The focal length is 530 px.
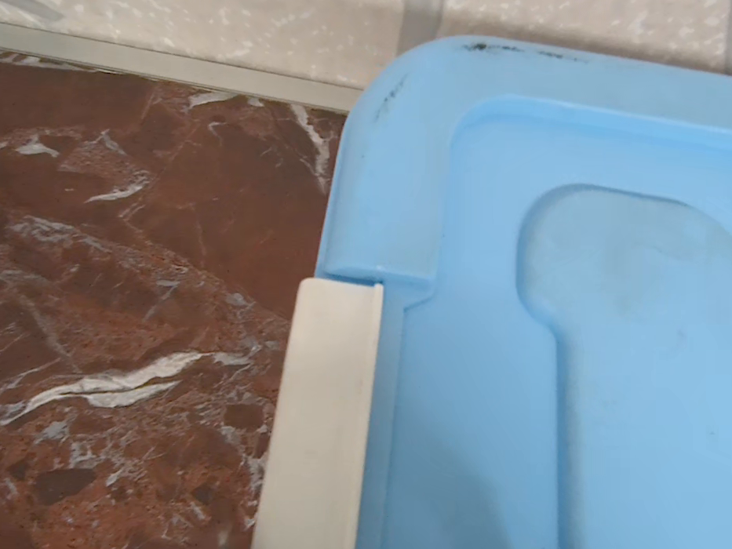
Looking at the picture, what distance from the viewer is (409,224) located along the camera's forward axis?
117 millimetres

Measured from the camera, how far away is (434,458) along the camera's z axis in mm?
100

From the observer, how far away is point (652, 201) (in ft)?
0.413

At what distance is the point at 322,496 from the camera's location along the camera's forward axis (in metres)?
0.095

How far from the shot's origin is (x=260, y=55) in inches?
14.98

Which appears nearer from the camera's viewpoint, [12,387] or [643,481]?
[643,481]

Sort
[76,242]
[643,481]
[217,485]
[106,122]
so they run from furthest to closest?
[106,122] → [76,242] → [217,485] → [643,481]

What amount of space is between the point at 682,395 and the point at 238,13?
0.342 m

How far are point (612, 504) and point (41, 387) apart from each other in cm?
27.8

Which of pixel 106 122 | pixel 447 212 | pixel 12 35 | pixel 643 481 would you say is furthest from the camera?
pixel 12 35

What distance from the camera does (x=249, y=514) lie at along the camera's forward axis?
0.848 ft

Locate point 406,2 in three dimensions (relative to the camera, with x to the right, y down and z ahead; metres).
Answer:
(0.026, -0.156, 0.331)

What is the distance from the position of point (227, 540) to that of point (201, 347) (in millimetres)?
94

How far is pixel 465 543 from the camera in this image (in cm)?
9.5

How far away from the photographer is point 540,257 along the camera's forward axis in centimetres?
11.8

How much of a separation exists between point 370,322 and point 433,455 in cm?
2.7

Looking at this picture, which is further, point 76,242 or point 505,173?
point 76,242

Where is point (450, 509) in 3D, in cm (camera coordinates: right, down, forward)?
(1.6, 4.1, 9.7)

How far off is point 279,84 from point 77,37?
5.79 inches

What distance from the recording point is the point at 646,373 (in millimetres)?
109

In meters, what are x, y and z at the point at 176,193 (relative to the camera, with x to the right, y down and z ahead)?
(-0.115, -0.046, 0.325)

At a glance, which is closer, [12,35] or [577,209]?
[577,209]

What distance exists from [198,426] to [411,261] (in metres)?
0.201
